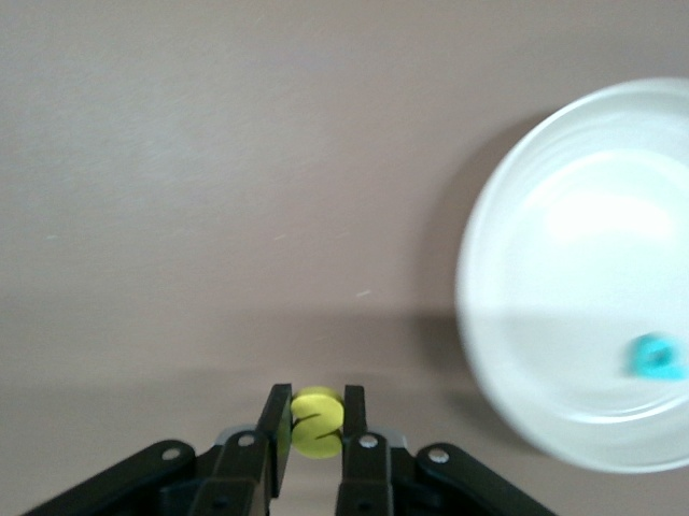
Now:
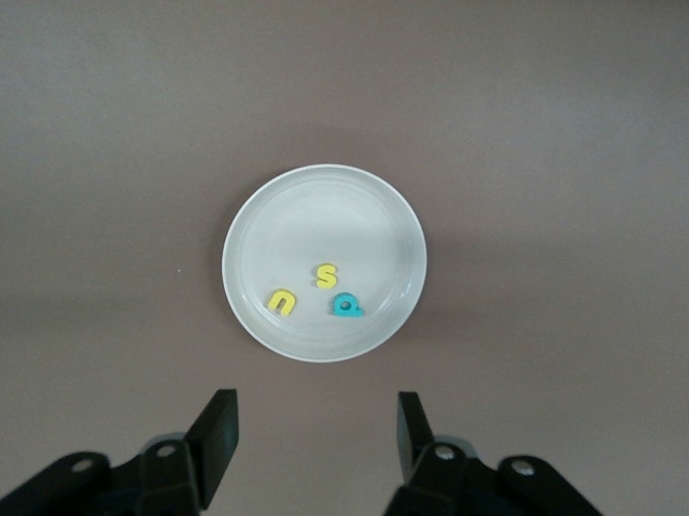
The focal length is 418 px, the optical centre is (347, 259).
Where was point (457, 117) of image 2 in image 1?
out of view
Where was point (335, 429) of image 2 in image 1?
out of view
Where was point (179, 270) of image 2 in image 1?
[364, 291]
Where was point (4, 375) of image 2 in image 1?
[40, 492]
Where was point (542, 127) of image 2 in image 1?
out of view
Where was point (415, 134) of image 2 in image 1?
out of view
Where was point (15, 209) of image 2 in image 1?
[98, 177]
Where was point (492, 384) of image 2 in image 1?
out of view
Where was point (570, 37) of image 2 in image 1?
out of view
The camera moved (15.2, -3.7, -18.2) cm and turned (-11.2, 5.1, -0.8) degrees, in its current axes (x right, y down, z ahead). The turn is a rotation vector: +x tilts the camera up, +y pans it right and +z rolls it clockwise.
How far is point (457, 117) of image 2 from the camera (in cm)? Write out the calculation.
In image 1: out of view, so can't triangulate
Depth by eye ~ 41.2 cm
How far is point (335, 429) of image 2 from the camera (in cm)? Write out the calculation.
In image 1: out of view, so can't triangulate
Depth by eye ~ 47.7 cm
